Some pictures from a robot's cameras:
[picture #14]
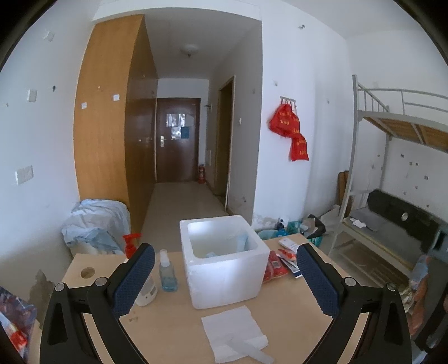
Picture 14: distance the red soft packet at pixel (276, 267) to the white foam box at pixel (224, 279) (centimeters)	20.0
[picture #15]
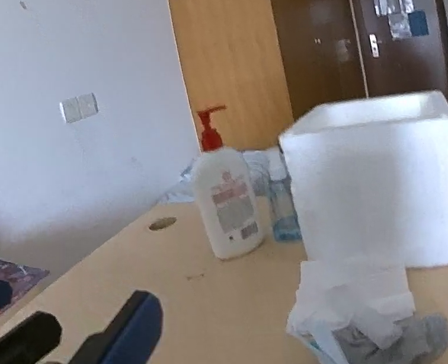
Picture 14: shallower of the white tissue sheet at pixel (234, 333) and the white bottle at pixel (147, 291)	white tissue sheet
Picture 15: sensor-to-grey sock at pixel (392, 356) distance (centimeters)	22.6
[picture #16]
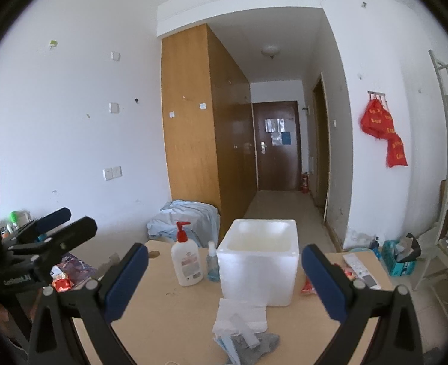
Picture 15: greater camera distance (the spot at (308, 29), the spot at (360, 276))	spot at (308, 29)
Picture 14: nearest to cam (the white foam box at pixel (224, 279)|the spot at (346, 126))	white foam box at pixel (224, 279)
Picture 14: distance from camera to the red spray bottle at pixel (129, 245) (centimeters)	29.6
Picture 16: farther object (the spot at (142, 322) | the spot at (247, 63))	spot at (247, 63)
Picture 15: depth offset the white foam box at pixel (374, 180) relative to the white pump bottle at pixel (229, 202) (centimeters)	-14.3
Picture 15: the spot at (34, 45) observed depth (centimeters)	118.7
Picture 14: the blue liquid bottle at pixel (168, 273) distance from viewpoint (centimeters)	37.4
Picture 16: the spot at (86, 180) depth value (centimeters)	101.2
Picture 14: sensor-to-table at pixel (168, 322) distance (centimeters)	29.9
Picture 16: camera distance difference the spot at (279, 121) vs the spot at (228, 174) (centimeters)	167.5
